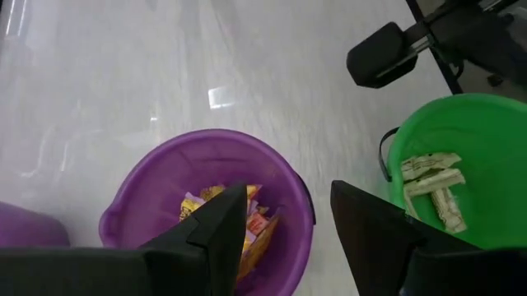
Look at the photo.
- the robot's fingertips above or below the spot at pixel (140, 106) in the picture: below
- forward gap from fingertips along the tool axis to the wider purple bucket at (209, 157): 15.1 centimetres
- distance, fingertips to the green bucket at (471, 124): 24.6 centimetres
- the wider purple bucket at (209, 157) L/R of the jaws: left
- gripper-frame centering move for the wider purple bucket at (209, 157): left: 6.7 centimetres, then down: 4.2 centimetres
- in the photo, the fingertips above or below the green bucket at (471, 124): below
